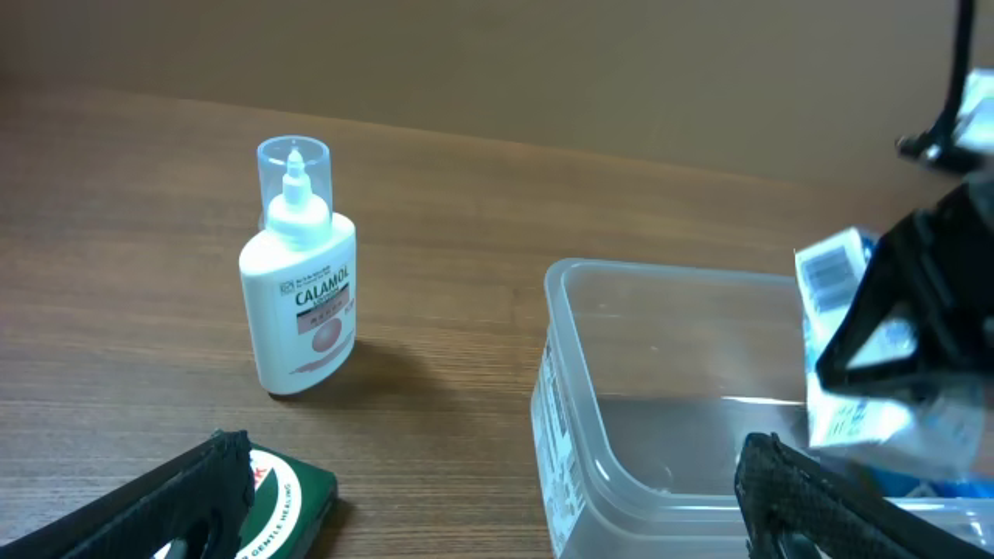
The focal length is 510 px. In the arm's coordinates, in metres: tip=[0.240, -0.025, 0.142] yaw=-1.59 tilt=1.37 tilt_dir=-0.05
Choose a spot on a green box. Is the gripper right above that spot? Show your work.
Green box: at (288, 497)
Where the gripper would land: below the image
Offset right in the image ≈ -0.067 m
Offset up in the image ≈ 0.055 m
Image right, in the arm's axes = (cos(yaw), sin(yaw)) = (cos(-1.59), sin(-1.59)) = (-0.019, -1.000)
Image up, in the arm's axes = (-sin(yaw), cos(yaw)) = (1.000, -0.019)
Move = offset right × image right + offset up × image up = -0.067 × (-0.019, -1.000) + 0.055 × (1.000, -0.019) = (0.056, 0.066) m
New position = tip + move = (0.240, -0.025) + (0.056, 0.066) = (0.296, 0.041) m
Distance to move = √(0.056² + 0.066²) = 0.087 m
Lined up (within 0.02 m)? 0.087 ≥ 0.02, so no
